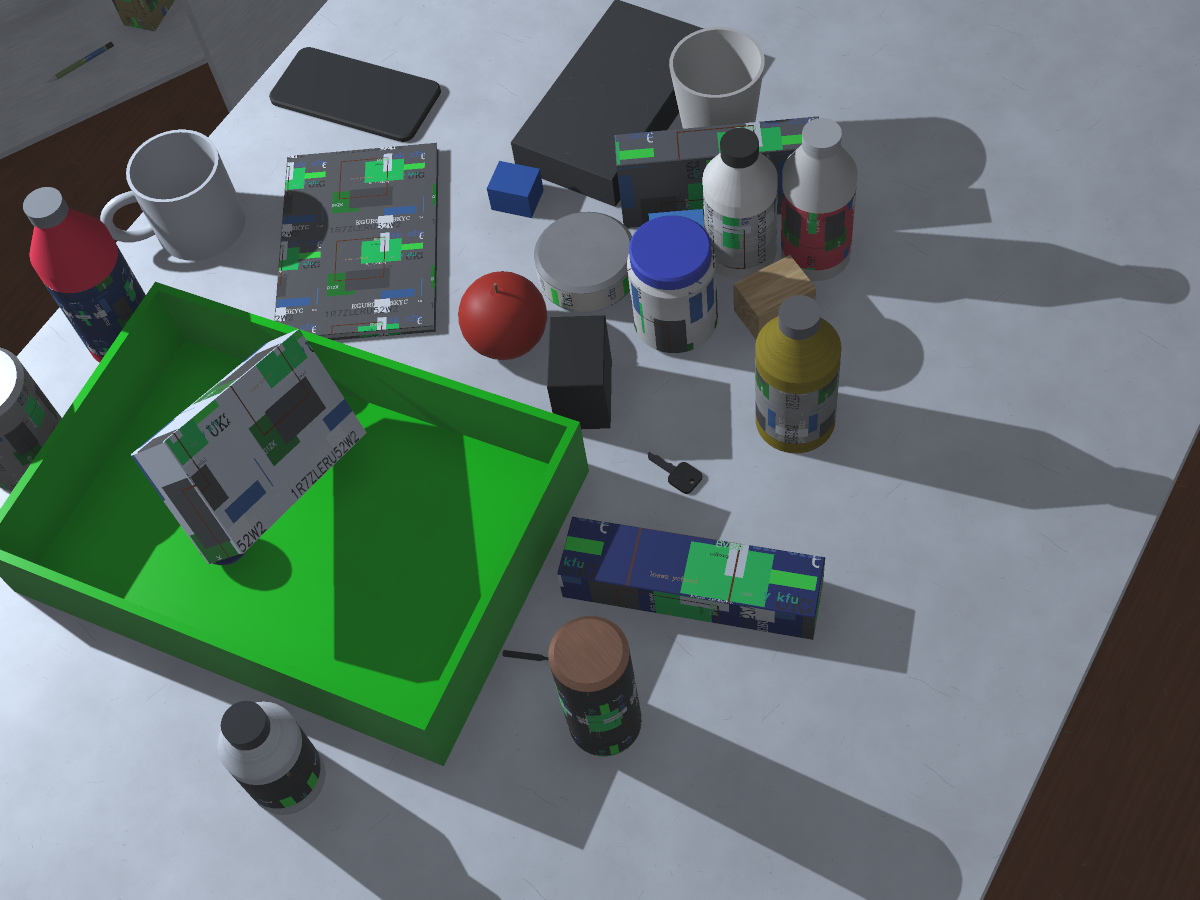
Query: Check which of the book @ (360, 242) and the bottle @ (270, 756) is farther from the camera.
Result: book
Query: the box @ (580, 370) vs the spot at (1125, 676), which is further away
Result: spot at (1125, 676)
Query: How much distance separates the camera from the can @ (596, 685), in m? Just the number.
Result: 1.00
